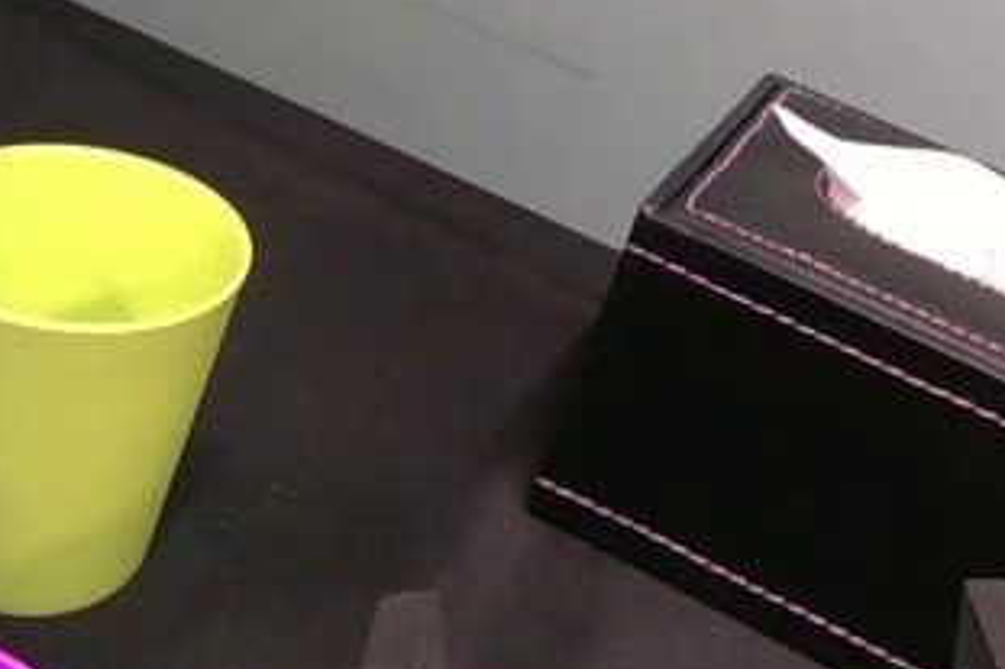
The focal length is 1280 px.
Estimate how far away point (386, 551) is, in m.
0.31
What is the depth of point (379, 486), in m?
0.33
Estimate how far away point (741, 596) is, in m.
0.32
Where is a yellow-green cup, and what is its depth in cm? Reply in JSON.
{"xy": [72, 276], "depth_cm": 27.5}
